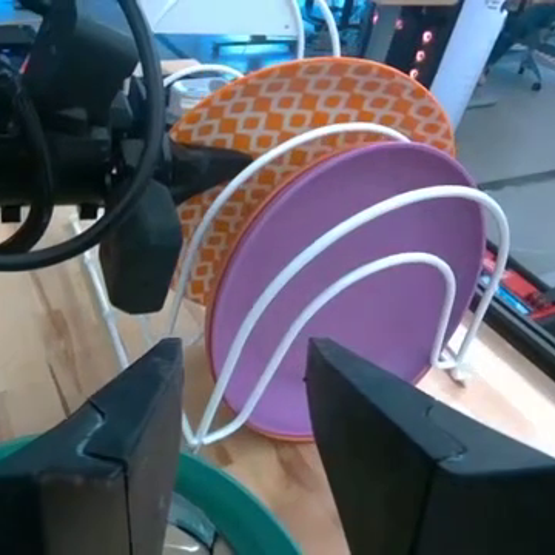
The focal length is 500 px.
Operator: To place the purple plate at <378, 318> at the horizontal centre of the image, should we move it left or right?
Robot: Left.
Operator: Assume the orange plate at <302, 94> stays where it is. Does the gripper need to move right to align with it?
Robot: Yep.
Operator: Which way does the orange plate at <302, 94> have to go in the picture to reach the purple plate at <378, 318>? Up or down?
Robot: Down.
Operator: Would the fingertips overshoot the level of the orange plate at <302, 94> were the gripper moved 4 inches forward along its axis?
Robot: Nope.
